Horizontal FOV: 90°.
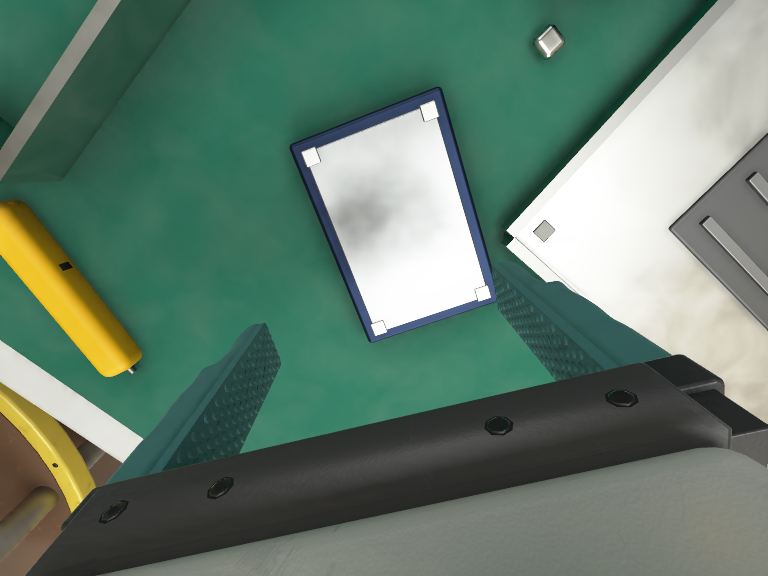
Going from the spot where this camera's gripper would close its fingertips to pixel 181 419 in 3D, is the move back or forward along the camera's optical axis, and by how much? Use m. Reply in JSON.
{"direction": "back", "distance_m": 0.069}

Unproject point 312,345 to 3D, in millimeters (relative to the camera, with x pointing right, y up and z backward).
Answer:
(-57, -46, -302)

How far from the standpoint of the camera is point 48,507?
15.83 inches

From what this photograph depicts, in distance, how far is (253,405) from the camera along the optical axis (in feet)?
0.499

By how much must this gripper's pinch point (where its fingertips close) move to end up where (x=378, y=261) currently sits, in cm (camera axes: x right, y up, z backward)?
(-0.3, 3.2, -7.4)

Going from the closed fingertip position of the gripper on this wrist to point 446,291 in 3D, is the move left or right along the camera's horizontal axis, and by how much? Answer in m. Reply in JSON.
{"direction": "right", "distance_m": 0.044}

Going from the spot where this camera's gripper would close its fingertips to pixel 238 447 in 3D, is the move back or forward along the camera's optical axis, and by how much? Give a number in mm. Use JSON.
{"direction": "back", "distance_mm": 52}

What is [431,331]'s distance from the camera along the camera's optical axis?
29.9cm

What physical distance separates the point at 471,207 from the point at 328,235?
9.6cm

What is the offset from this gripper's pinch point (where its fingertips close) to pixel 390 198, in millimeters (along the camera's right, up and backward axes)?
(5, 72, -61)

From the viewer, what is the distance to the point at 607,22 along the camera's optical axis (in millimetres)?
236

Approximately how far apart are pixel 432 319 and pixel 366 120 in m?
0.140

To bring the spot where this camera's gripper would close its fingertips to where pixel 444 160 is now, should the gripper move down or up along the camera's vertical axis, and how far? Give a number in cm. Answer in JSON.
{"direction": "up", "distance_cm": 9.4}

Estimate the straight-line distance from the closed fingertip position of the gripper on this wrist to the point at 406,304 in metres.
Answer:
0.085

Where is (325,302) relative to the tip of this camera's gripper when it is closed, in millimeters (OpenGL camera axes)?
(-44, 3, -106)

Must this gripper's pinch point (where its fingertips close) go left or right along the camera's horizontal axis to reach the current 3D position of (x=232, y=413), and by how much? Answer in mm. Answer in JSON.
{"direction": "left", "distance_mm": 53}

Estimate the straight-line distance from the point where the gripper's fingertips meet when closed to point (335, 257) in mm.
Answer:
89

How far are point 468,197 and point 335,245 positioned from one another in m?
0.093

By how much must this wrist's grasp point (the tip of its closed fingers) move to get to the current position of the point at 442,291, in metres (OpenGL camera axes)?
(0.042, 0.011, -0.081)

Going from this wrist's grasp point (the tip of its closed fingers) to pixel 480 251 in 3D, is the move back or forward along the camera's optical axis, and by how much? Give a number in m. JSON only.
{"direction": "forward", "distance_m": 0.074}
